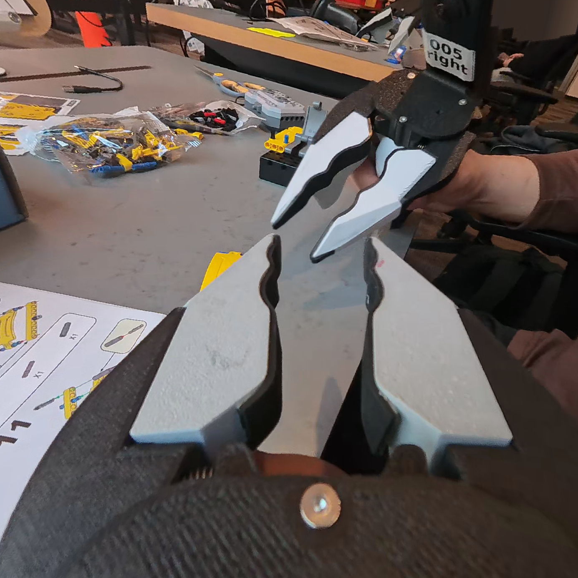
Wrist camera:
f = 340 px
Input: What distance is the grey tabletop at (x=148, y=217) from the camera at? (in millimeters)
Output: It's roughly 285 millimeters from the lens.
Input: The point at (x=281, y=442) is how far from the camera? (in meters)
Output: Around 0.161 meters.
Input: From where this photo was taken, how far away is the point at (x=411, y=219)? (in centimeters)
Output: It's roughly 33.1 centimeters from the lens.
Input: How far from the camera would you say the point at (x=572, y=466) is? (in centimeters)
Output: Close to 5.5 centimeters.
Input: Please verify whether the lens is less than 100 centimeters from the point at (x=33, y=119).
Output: yes
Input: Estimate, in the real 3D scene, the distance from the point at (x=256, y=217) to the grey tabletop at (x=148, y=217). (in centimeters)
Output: ~8.7 centimeters
